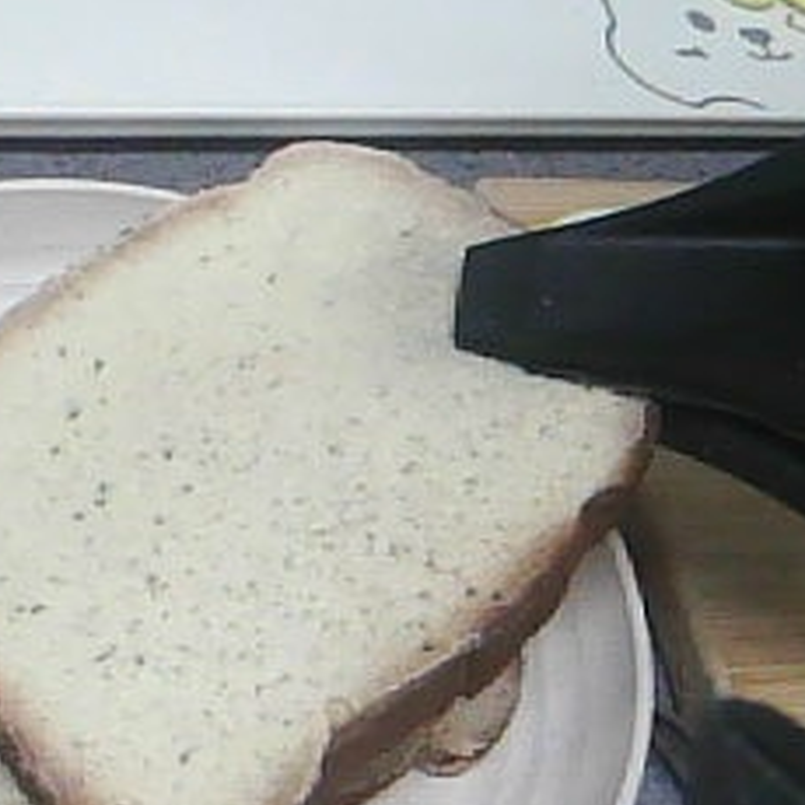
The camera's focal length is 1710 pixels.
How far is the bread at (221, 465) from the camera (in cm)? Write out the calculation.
Real size: about 10.3 cm
Edge pixels: (62, 280), (434, 712)
Apparent size = sqrt((434 - 62)^2 + (712 - 280)^2) = 570 px
Depth = focal length * real size / apparent size = 1710 * 10.3 / 570 = 30.9 cm
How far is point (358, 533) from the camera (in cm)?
30.0
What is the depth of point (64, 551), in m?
0.290
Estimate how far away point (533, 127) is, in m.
0.480
